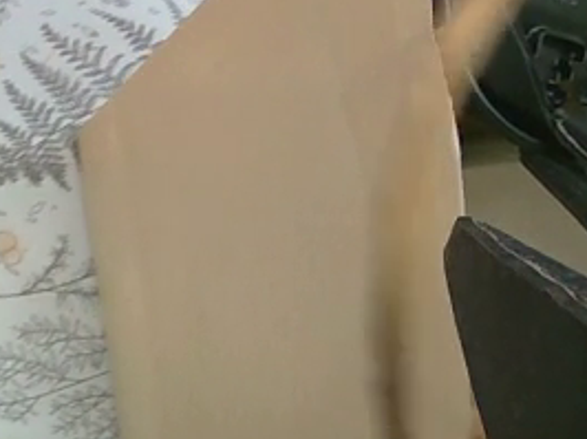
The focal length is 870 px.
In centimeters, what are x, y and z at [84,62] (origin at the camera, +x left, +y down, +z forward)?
(10.6, -7.9, 42.7)

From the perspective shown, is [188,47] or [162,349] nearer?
[188,47]

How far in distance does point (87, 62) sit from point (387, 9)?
0.270m

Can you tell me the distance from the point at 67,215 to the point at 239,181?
17.1 centimetres

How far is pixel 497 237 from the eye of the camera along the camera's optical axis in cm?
13.7

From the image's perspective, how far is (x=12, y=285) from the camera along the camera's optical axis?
38.5 cm

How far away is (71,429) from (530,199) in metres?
0.233

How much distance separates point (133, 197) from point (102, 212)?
0.045 m

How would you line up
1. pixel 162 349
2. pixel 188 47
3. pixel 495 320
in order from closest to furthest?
pixel 495 320, pixel 188 47, pixel 162 349

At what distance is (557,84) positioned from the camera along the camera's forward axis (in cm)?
24.7

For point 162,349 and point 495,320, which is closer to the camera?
point 495,320

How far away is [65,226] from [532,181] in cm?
23.3

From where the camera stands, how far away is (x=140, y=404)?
14.25 inches

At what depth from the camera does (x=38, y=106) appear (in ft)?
1.345

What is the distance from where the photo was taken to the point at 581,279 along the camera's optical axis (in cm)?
11.8

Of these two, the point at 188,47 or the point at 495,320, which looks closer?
the point at 495,320

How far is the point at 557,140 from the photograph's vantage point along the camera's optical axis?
231 millimetres

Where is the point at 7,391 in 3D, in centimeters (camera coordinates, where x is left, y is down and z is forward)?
(12.5, 7.5, 37.5)

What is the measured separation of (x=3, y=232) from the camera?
0.389 m

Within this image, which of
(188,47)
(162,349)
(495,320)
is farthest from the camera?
(162,349)

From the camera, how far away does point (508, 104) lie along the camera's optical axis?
23.8 cm

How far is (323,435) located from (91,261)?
0.663ft

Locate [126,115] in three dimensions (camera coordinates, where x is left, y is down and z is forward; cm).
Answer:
(6.8, -4.2, 34.4)
